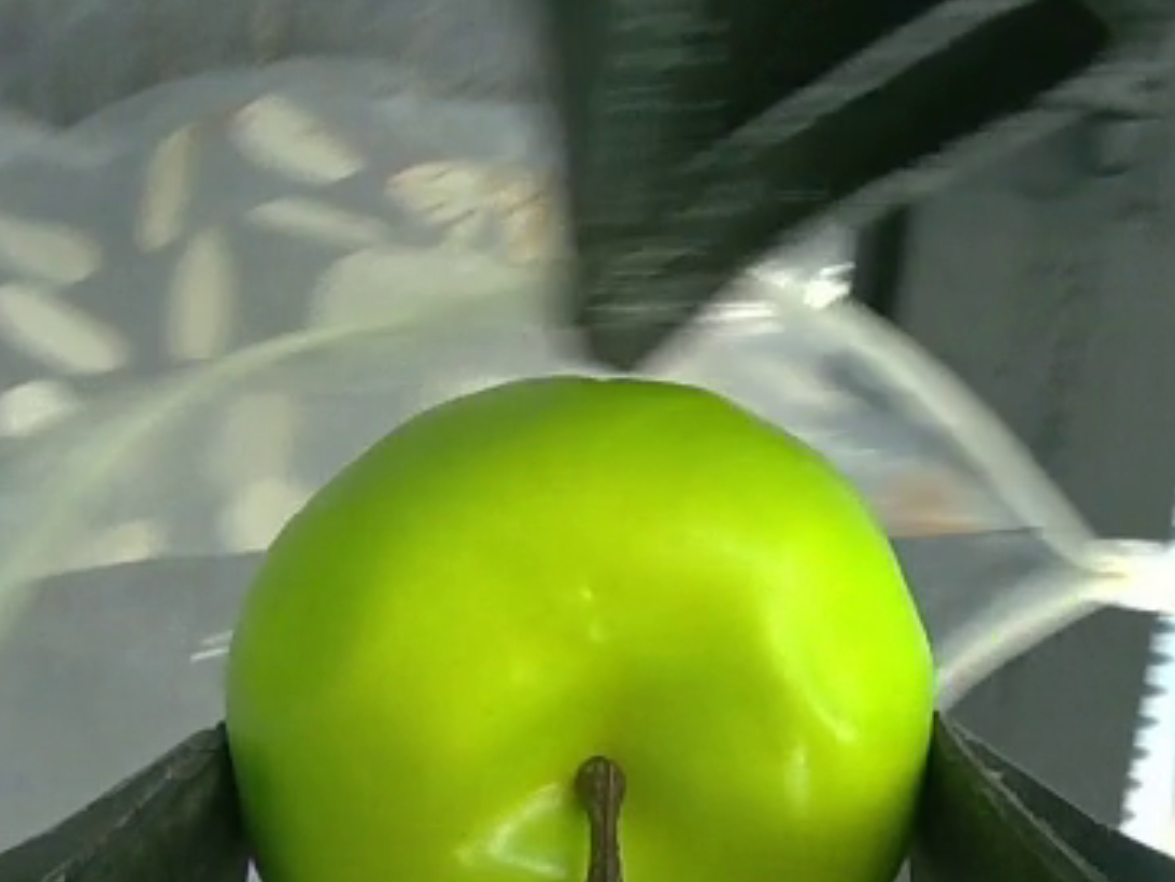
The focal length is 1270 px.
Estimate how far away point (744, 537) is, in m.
0.122
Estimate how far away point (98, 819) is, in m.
0.112
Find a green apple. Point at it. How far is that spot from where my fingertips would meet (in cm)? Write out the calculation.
Where the fingertips would meet: pixel (581, 755), depth ≈ 14.9 cm
Green apple: pixel (582, 680), depth ≈ 11.9 cm
Ahead = object depth − fingertip depth = 11.9 − 14.9 = -3.0 cm
Right of the fingertips ≈ 0.0 cm
Down from the fingertips ≈ -1.1 cm
Straight-line distance = √(ahead² + right² + down²) = √((-3.0)² + 0.0² + (-1.1)²) = 3.2 cm
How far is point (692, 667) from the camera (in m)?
0.119
